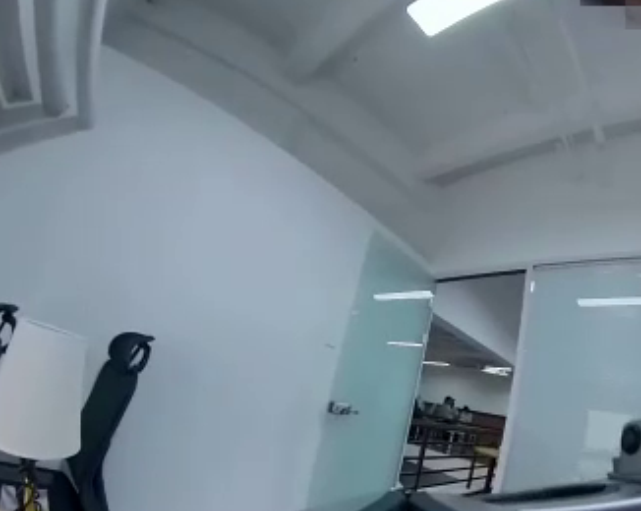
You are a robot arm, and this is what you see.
Input: Quick one: depth of the surface at (x=455, y=378)?
Output: 3.82 m
Input: How far is it from the surface at (x=358, y=280) over to the surface at (x=358, y=325)?
Output: 0.33 m
Input: Which of the two, the surface at (x=358, y=280) or the surface at (x=541, y=370), is further from the camera?
Output: The surface at (x=358, y=280)
Input: How far is the surface at (x=256, y=179) to the surface at (x=586, y=321)?
Output: 2.25 m
Input: Need the closer of the surface at (x=256, y=179) and the surface at (x=250, y=397) to the camera.
Output: The surface at (x=250, y=397)
Input: how far away is the surface at (x=358, y=325) from the camera in this shot
Output: 2.07 m
Input: How far is the surface at (x=586, y=321) from where the picture was taken?
Output: 1.37 m
